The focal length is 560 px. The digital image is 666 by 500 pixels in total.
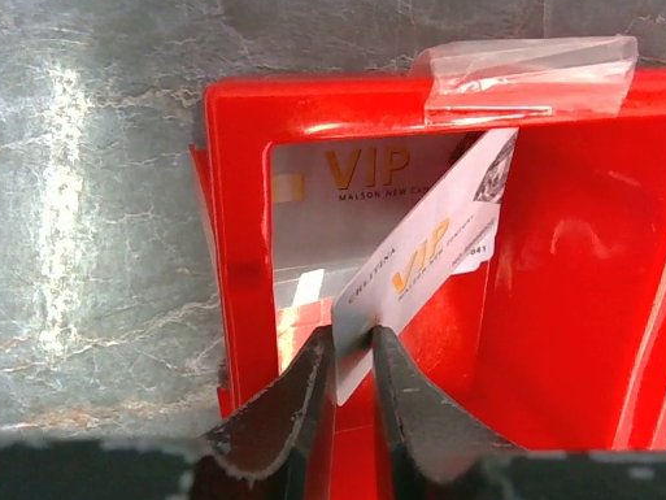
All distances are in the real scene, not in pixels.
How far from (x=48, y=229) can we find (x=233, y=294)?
0.088 metres

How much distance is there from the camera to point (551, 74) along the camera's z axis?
0.108 metres

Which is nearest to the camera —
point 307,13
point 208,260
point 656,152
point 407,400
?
point 407,400

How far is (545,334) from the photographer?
0.188 metres

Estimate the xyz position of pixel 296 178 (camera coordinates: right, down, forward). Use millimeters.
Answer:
(-11, -22, 174)

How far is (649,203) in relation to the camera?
14.4 centimetres

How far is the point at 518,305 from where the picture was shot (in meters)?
0.201

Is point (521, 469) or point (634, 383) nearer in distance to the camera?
point (521, 469)

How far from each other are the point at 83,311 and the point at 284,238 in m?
0.069

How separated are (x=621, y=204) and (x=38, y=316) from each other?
178mm

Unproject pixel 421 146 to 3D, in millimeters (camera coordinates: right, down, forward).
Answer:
(29, -33, 181)

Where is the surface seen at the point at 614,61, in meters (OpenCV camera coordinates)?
(0.056, -0.038, 0.110)

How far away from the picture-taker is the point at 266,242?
0.110 metres

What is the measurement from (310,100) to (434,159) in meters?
0.090

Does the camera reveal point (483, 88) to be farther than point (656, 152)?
No

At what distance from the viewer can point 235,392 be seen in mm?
123

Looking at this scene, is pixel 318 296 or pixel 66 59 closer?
pixel 66 59

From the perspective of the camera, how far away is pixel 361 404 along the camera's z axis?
0.225m

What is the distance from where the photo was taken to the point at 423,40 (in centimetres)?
17.9

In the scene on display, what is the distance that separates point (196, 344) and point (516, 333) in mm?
116

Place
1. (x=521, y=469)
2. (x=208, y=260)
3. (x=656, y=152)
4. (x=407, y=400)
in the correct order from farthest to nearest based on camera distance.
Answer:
1. (x=208, y=260)
2. (x=656, y=152)
3. (x=407, y=400)
4. (x=521, y=469)

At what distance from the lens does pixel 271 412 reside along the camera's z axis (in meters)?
0.087

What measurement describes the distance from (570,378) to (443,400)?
10.6 cm
